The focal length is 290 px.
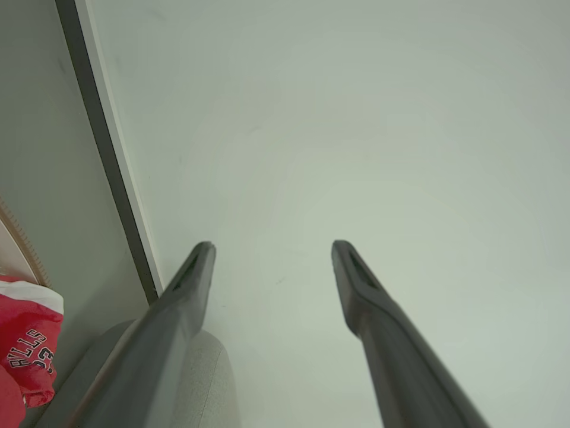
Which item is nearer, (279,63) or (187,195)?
(279,63)

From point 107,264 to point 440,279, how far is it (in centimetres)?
87.1

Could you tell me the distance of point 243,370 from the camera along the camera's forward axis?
1.07m

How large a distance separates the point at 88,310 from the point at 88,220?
21.6 centimetres

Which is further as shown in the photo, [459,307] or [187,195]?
[459,307]

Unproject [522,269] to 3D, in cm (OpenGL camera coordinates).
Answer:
(59.7, -14.0, -74.4)

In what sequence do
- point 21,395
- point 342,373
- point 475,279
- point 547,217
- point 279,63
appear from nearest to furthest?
1. point 21,395
2. point 279,63
3. point 547,217
4. point 475,279
5. point 342,373

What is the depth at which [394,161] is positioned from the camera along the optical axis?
0.63 m

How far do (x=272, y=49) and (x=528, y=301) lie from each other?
2.972ft

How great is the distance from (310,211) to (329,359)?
588 millimetres

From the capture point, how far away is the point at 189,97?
0.59 m

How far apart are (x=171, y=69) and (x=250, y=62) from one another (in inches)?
6.28

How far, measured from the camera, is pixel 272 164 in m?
0.65

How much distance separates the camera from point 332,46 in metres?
0.53

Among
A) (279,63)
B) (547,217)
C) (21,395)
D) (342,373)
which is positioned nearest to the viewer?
(21,395)

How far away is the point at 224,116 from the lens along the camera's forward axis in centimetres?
60.4

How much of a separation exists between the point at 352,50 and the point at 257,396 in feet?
4.07

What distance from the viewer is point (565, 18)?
1.596 ft

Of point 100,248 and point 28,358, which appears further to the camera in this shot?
point 100,248

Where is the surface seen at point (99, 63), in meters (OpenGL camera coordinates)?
(-0.370, 0.301, -0.557)

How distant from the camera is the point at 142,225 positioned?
748mm

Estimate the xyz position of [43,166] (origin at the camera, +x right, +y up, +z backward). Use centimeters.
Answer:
(-45.6, 9.1, -51.3)

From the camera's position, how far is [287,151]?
63.6cm
